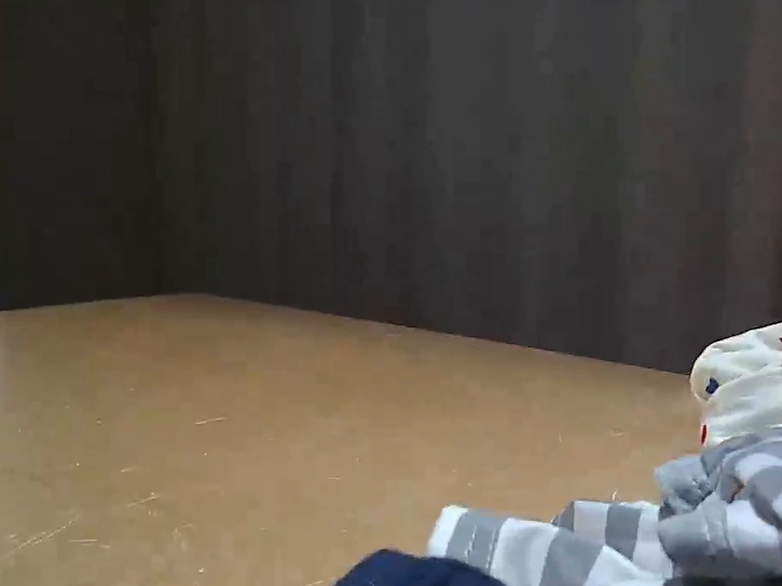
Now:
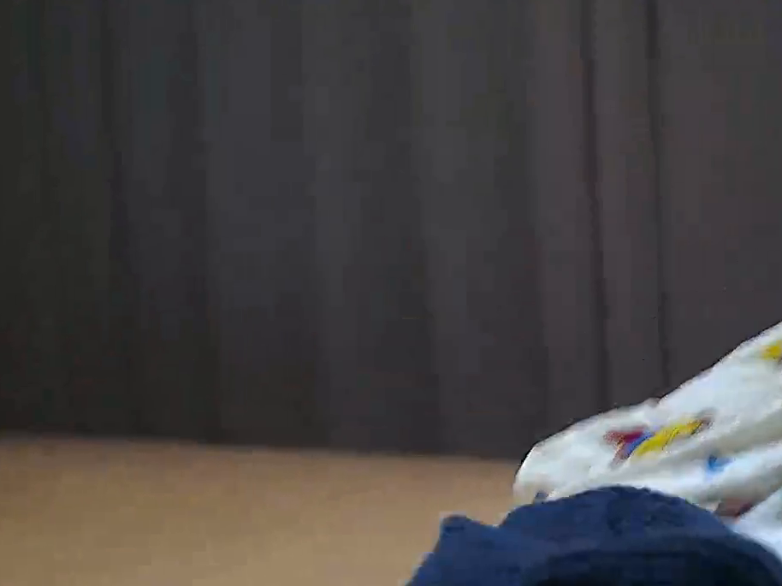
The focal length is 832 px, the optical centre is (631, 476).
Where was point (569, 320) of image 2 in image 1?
[752, 254]
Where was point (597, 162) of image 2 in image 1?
out of view
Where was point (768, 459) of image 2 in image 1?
out of view
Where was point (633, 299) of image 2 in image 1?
out of view
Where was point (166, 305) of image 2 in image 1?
[370, 199]
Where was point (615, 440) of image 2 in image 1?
out of view
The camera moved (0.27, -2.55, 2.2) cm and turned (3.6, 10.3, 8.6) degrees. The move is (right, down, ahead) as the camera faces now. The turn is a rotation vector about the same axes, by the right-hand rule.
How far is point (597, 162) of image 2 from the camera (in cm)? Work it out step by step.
Match in image 1: out of view, so can't triangulate
Depth by eye: about 105.8 cm
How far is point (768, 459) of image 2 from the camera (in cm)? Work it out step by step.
Match in image 1: out of view, so can't triangulate
Depth by eye: about 34.1 cm
